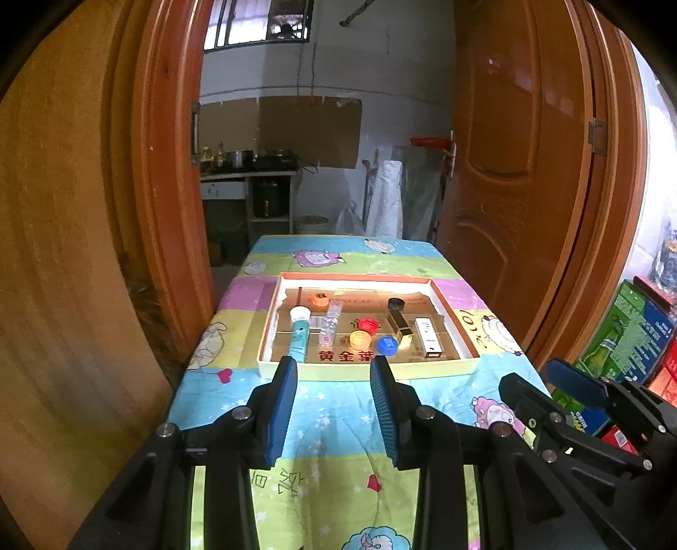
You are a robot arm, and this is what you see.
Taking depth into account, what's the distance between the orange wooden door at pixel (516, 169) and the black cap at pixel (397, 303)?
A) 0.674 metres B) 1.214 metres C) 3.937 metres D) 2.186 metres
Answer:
A)
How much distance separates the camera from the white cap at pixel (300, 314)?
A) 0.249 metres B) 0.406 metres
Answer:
B)
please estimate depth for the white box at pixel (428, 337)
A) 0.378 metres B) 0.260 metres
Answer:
A)
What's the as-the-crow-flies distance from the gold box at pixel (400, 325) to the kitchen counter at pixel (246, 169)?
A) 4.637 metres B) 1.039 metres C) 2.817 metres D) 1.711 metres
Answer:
D)
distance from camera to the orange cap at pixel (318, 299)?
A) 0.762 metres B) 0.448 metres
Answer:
B)
